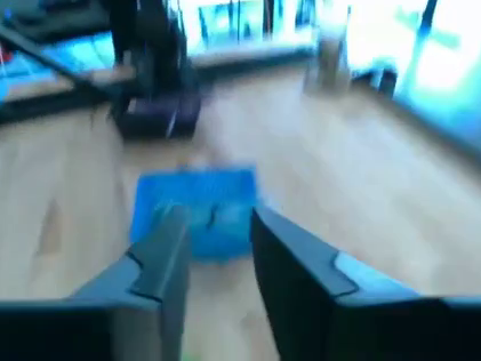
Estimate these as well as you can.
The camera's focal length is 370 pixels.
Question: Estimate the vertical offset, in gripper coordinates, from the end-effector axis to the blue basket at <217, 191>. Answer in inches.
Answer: down 6.4 inches

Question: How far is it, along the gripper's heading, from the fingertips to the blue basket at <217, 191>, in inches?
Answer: approx. 13.8 inches

